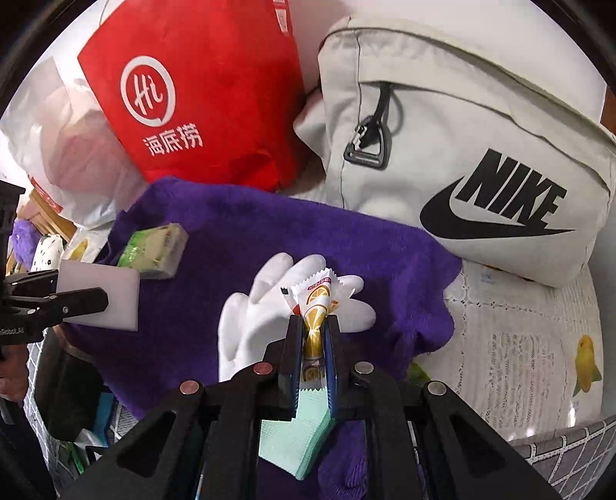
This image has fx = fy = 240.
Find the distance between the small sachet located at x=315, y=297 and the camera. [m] About 0.121 m
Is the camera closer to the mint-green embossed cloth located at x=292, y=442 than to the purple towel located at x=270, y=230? Yep
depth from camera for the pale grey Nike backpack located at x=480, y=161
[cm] About 11.4 cm
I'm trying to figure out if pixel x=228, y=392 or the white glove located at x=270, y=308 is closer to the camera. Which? Pixel x=228, y=392
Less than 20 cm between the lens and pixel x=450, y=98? Yep
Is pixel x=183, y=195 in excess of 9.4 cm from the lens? Yep
